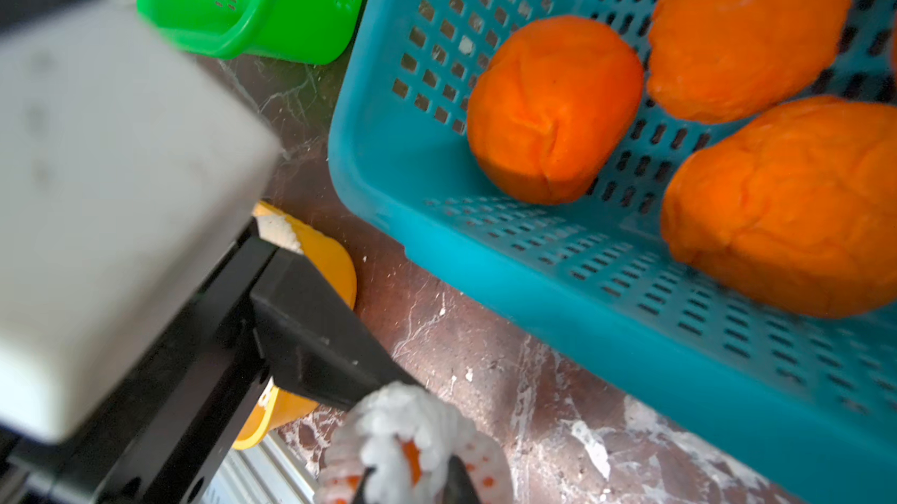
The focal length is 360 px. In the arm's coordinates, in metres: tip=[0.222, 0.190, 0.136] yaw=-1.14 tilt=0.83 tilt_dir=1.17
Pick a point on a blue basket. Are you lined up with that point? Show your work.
Blue basket: pixel (813, 397)
Where the gripper would land if lowered vertically: (551, 386)
Gap right in the picture: about 0.081 m
Gap up in the picture: about 0.022 m, ignoring height (the point only appears below the landing spot because of the viewpoint)
Picture right, in the arm's axes = (cos(yaw), sin(yaw)) = (cos(-1.14), sin(-1.14)) = (0.418, -0.909)
Picture up, in the arm's axes = (-sin(yaw), cos(yaw)) = (0.909, 0.418)
Move = gap right * picture right + gap up * picture up = 0.081 * (0.418, -0.909) + 0.022 * (0.909, 0.418) = (0.054, -0.064) m
Goal = tip + move = (0.222, 0.190) + (0.054, -0.064) = (0.276, 0.126) m
Distance to move = sqrt(0.054^2 + (-0.064)^2) = 0.084 m
Lined up (within 0.02 m)? 0.084 >= 0.02, so no
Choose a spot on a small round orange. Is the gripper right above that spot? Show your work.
Small round orange: pixel (752, 8)
Where the gripper would land if lowered vertically: (551, 386)
Gap right in the picture: about 0.083 m
Gap up in the picture: about 0.128 m
Picture right, in the arm's axes = (cos(yaw), sin(yaw)) = (cos(-1.14), sin(-1.14)) = (0.418, -0.909)
Picture up, in the arm's axes = (-sin(yaw), cos(yaw)) = (0.909, 0.418)
Move = gap right * picture right + gap up * picture up = 0.083 * (0.418, -0.909) + 0.128 * (0.909, 0.418) = (0.151, -0.022) m
Goal = tip + move = (0.222, 0.190) + (0.151, -0.022) = (0.373, 0.168) m
Distance to move = sqrt(0.151^2 + (-0.022)^2) = 0.153 m
Lined up (within 0.02 m)? 0.153 >= 0.02, so no
